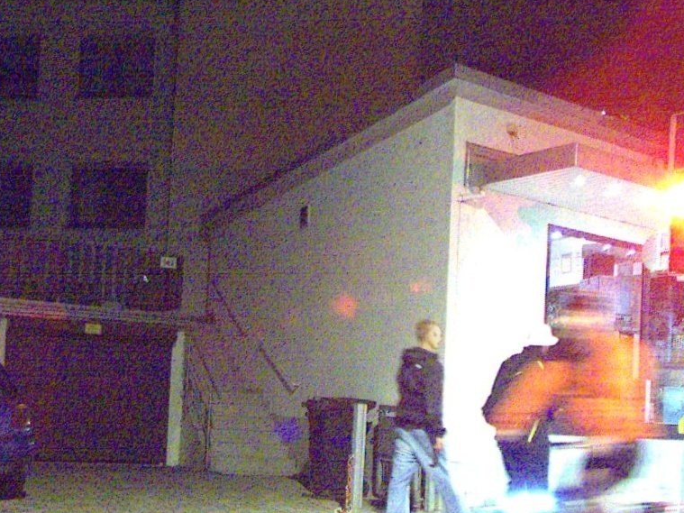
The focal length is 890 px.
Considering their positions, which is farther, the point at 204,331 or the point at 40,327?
the point at 204,331

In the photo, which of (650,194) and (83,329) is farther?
(83,329)

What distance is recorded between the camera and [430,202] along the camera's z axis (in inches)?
384

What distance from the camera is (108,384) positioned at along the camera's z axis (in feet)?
42.4

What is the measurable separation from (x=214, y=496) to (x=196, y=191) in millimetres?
9705

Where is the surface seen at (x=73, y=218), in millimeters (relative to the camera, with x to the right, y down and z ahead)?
(-5648, -834, 18301)

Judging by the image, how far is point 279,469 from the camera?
1158 cm

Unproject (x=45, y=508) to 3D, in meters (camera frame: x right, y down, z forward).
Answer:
(-2.59, 2.13, 7.37)

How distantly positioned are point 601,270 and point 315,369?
3.66 m

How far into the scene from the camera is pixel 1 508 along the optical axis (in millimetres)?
7292

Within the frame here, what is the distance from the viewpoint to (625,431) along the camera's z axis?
5.36 m

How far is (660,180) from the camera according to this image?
383 inches

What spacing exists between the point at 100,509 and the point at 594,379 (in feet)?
14.2

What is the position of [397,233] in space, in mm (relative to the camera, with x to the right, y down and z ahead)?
(568, -234, 10289)

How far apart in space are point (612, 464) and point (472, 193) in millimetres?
4740

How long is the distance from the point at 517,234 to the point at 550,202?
2.02 ft

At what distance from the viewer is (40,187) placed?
59.6ft

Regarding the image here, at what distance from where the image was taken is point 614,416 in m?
5.42

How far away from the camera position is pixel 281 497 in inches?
353

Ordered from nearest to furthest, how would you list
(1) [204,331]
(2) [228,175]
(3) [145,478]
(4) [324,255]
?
(3) [145,478] → (4) [324,255] → (1) [204,331] → (2) [228,175]

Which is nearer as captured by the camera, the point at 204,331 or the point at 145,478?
the point at 145,478

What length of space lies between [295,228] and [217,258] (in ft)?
11.5

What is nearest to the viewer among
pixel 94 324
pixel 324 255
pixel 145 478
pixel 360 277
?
pixel 145 478
